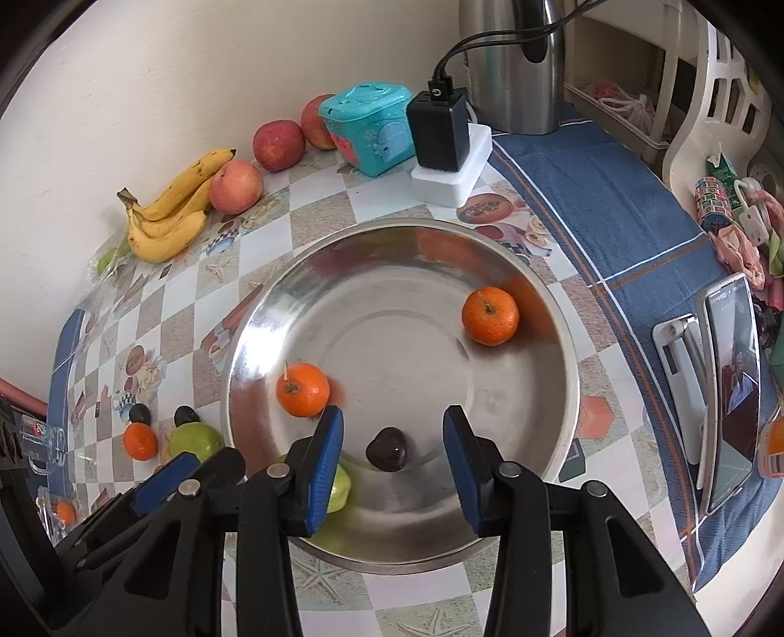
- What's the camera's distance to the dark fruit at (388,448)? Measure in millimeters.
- 165 millimeters, roughly.
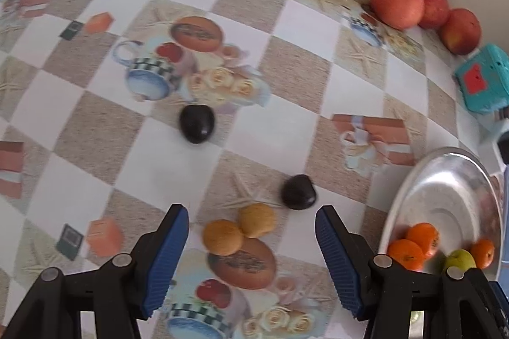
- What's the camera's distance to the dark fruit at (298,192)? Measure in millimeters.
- 184 millimeters, roughly.
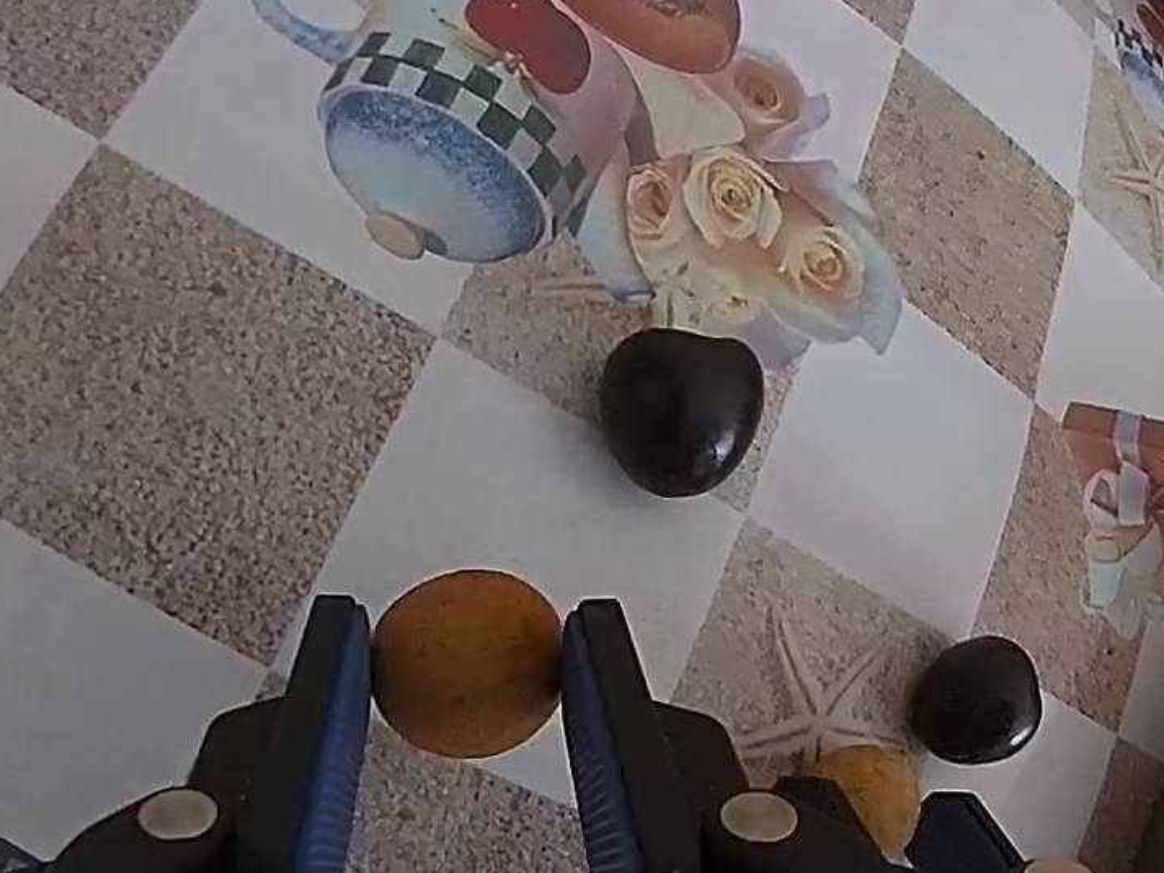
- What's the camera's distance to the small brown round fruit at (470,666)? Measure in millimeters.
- 123 millimeters, roughly.
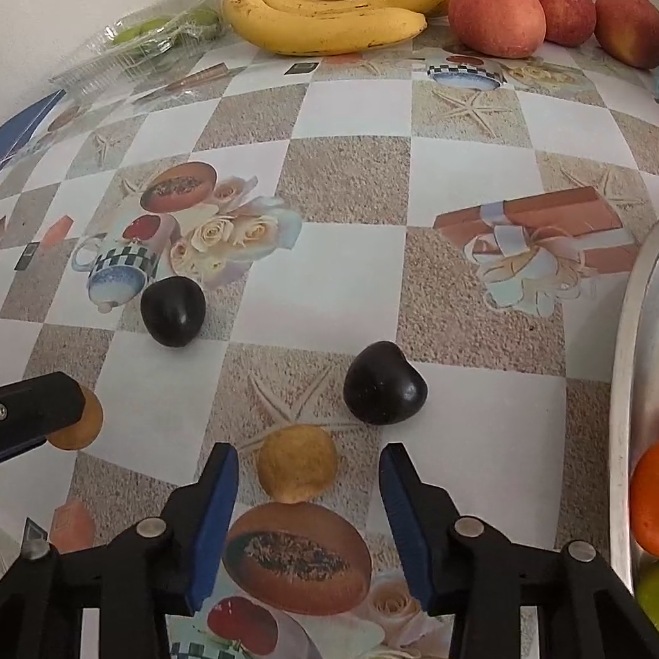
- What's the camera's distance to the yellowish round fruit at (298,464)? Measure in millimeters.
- 115 millimeters, roughly.
